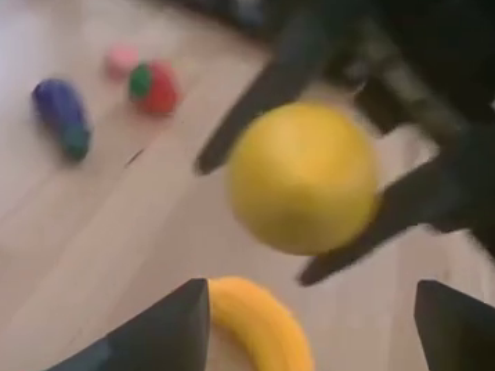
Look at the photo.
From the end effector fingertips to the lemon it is 32 mm.
